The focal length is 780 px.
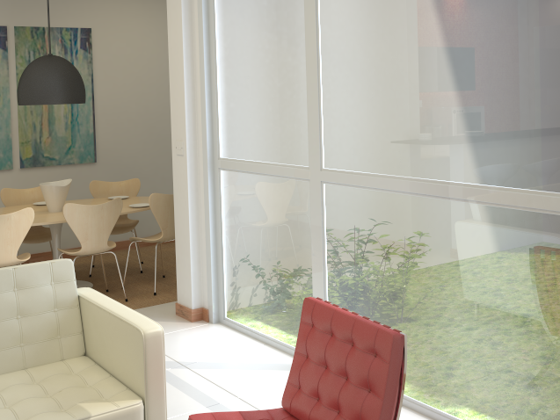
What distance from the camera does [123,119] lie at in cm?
899

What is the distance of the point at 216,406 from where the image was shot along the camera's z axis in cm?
456

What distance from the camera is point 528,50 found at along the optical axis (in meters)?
3.42

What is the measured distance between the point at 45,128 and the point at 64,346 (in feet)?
16.1

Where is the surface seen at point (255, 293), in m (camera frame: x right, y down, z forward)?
(-0.17, 0.59, 5.68)

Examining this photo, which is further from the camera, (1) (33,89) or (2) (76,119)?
(2) (76,119)

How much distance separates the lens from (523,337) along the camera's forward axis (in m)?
3.67

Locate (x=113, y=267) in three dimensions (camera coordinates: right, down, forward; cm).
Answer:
(-171, 58, 827)

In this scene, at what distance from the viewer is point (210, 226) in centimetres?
601

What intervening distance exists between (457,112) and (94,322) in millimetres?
2080

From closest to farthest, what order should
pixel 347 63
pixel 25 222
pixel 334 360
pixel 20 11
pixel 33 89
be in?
1. pixel 334 360
2. pixel 347 63
3. pixel 25 222
4. pixel 33 89
5. pixel 20 11

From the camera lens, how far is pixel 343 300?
189 inches

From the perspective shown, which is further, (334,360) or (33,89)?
(33,89)

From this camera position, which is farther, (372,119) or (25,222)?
(25,222)

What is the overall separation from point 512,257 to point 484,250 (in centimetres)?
17

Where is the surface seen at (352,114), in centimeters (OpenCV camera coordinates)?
(43, -56, 452)

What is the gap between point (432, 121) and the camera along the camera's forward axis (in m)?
3.99

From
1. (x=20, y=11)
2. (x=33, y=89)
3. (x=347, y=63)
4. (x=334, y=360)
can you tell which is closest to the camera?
(x=334, y=360)

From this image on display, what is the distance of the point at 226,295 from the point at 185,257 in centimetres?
47

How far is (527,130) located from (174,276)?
4892mm

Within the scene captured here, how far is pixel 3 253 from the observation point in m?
6.33

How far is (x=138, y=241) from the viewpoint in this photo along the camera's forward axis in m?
7.33

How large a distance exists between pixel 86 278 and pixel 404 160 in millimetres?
4549
